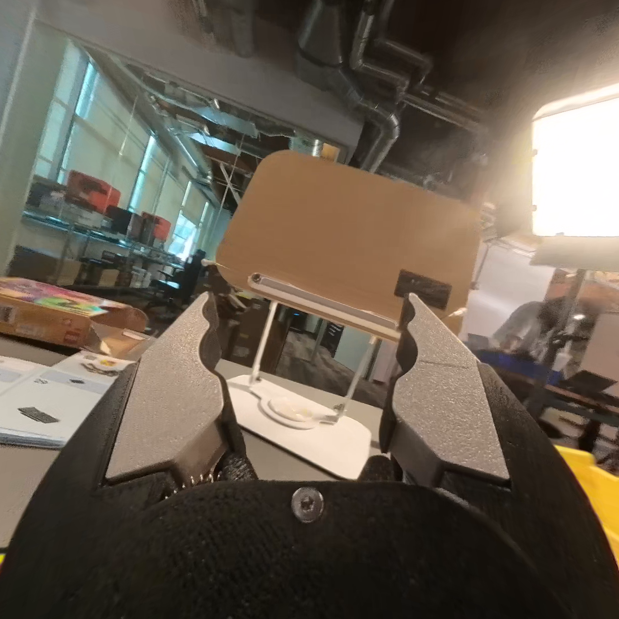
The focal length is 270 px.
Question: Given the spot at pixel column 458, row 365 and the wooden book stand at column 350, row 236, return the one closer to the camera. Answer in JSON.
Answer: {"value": "spot at pixel column 458, row 365"}

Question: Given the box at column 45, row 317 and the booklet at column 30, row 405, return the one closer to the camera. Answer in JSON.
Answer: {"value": "booklet"}

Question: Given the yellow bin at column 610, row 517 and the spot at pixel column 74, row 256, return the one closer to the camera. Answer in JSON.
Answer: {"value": "yellow bin at column 610, row 517"}

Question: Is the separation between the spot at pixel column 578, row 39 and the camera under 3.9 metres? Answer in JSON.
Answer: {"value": true}

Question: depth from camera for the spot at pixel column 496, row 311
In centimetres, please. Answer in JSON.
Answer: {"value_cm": 477.2}

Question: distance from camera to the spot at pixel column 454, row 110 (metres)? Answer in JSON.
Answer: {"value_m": 2.548}

